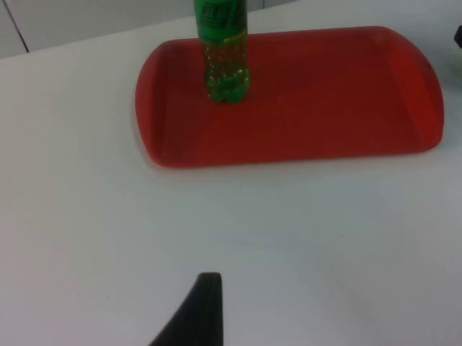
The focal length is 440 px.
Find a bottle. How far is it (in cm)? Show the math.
Pixel: (220, 18)
Endpoints: (202, 52), (246, 50)
Apparent size = sqrt((246 - 202)^2 + (52 - 50)^2) = 44 px
Actual size ≈ 5.4 cm
Distance = focal length * actual size / apparent size = 440 * 5.4 / 44 = 54.0 cm
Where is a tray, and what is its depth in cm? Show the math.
Pixel: (351, 91)
Endpoints: (136, 105), (440, 86)
Apparent size = sqrt((440 - 136)^2 + (105 - 86)^2) = 305 px
Actual size ≈ 37.9 cm
Distance = focal length * actual size / apparent size = 440 * 37.9 / 305 = 54.7 cm
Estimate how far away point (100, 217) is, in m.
0.483
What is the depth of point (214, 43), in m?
0.519
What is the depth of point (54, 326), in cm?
40.6
